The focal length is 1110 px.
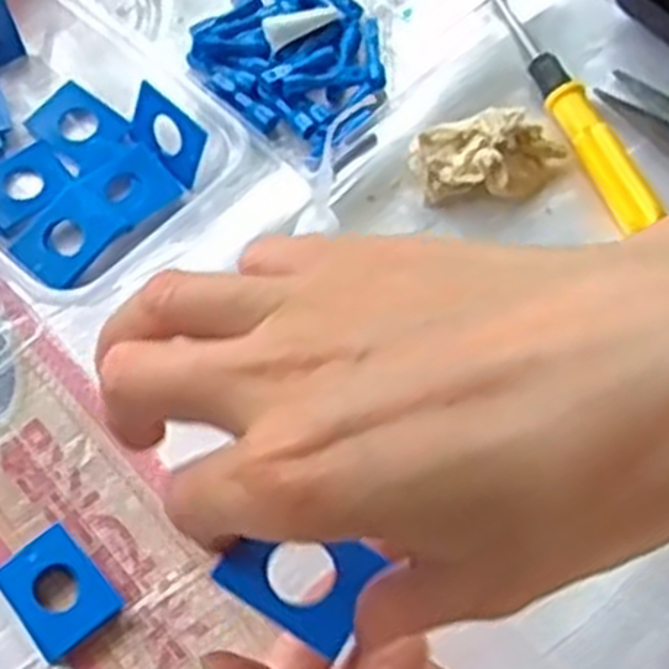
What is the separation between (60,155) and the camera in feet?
1.616

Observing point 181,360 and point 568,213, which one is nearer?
point 181,360

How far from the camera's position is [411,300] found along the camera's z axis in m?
0.238

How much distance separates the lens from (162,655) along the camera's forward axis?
0.395 metres

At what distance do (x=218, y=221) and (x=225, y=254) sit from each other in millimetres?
16

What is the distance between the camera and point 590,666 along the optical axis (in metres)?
0.406

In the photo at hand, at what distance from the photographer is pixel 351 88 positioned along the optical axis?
0.513m

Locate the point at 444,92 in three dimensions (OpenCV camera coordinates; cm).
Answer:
(5.0, -11.1, 52.5)

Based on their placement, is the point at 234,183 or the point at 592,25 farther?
the point at 592,25

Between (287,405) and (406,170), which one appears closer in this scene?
(287,405)

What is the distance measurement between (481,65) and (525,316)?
13.01 inches

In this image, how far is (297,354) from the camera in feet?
0.782

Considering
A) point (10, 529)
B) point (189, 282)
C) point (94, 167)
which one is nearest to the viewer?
point (189, 282)

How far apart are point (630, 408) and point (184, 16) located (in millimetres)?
400

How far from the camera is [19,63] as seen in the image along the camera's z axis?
0.519 metres

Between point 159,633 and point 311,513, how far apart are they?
7.66 inches

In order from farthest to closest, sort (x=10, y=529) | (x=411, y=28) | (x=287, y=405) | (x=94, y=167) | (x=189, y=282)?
(x=411, y=28)
(x=94, y=167)
(x=10, y=529)
(x=189, y=282)
(x=287, y=405)

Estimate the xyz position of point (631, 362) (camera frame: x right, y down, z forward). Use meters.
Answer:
(0.053, 0.005, 0.206)

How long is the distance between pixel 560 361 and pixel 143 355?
0.324 feet

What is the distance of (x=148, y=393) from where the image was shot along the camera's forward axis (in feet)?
0.842

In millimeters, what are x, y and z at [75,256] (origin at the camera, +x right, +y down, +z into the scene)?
(-110, -33, 464)

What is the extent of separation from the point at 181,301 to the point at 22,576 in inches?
7.35

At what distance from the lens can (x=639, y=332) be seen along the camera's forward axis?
208 millimetres
